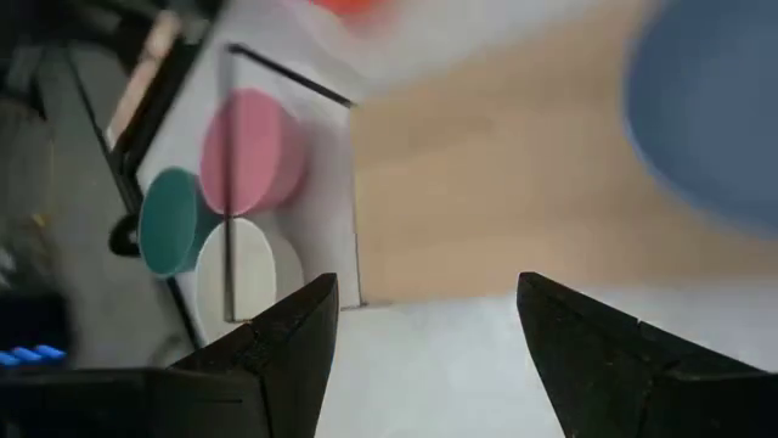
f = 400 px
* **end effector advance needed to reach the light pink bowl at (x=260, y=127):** 40 centimeters.
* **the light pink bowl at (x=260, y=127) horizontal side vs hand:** Left.
